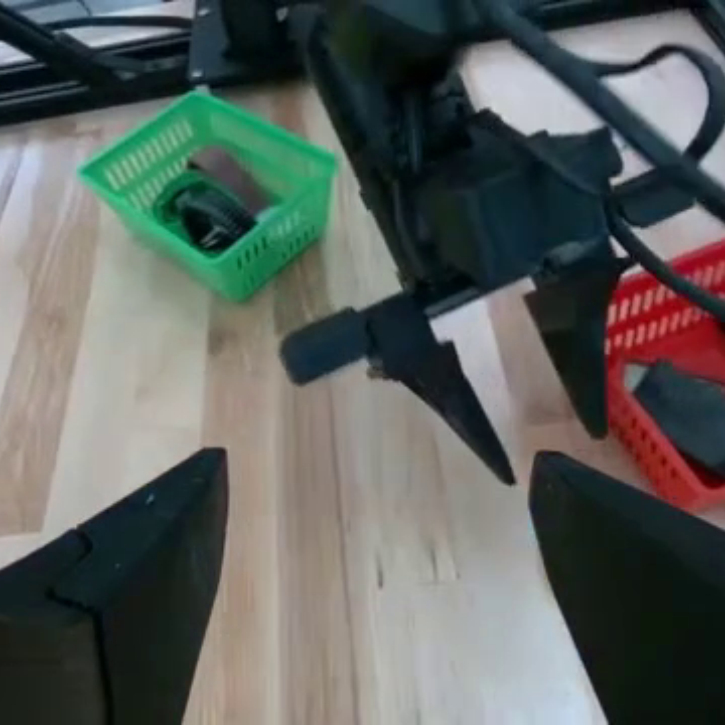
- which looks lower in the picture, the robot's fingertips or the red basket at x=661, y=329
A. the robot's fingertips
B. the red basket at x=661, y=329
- A
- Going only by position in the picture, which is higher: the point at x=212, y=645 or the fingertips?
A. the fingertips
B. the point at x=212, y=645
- A
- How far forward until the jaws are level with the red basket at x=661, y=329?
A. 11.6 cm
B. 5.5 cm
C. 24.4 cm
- C
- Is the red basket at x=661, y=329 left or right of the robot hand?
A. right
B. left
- A
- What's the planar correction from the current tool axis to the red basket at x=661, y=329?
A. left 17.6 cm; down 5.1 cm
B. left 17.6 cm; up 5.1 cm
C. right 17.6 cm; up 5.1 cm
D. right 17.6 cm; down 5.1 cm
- D
